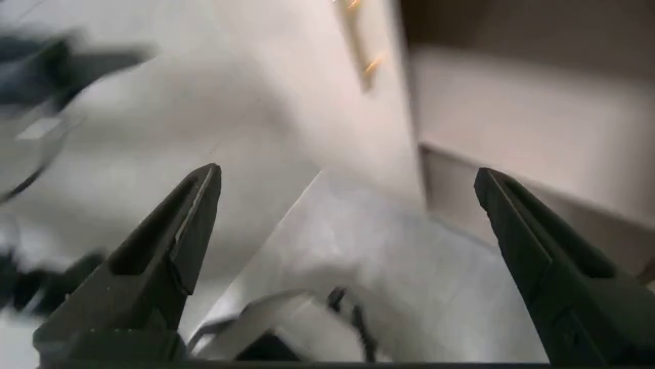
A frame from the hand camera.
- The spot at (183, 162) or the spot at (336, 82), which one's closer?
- the spot at (336, 82)
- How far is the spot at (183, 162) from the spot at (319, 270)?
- roughly 0.502 metres
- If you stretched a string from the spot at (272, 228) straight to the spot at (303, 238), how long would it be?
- roughly 0.115 metres
